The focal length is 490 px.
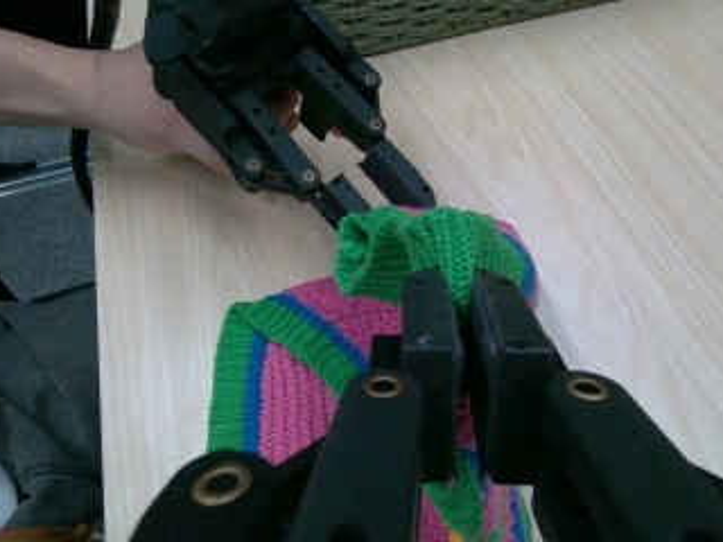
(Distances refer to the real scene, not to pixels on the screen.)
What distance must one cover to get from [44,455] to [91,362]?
0.066 meters

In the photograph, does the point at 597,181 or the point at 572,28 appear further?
the point at 572,28

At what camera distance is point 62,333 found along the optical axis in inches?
14.89

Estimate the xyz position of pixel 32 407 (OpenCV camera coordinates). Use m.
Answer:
(-0.217, 0.091, 0.346)

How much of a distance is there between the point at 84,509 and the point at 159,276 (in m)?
0.165

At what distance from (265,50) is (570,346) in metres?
0.195

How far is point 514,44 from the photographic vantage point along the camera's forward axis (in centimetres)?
36.4

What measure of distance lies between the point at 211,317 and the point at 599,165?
0.798ft

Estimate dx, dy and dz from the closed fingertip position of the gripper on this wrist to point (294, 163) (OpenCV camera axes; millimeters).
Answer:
(-46, -51, 95)

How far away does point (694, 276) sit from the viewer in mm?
243

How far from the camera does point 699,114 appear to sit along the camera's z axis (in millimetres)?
305

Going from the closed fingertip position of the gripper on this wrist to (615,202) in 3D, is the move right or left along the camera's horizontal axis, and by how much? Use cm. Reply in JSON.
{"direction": "right", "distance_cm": 13.0}

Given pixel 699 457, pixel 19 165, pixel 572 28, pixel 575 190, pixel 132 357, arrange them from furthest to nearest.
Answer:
pixel 19 165 > pixel 572 28 > pixel 575 190 > pixel 132 357 > pixel 699 457

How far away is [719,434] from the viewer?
201 millimetres

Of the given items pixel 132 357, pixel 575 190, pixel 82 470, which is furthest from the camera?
pixel 82 470

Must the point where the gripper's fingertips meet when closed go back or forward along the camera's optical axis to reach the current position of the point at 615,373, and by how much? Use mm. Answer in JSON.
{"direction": "forward", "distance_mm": 110}

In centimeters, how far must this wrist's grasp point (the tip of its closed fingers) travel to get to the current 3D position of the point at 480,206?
18.5

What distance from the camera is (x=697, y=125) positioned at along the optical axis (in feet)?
0.985

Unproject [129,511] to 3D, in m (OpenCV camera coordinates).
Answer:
(-0.097, 0.102, 0.216)

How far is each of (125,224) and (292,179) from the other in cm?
14.8

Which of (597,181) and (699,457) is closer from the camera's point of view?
(699,457)

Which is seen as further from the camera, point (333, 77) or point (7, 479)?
point (7, 479)

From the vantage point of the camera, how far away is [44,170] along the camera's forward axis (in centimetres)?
131.5

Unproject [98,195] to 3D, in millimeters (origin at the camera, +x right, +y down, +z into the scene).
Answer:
(-162, -47, 320)

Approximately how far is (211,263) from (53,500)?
0.580 ft

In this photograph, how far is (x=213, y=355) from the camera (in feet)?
0.825

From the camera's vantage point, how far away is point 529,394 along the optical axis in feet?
0.238
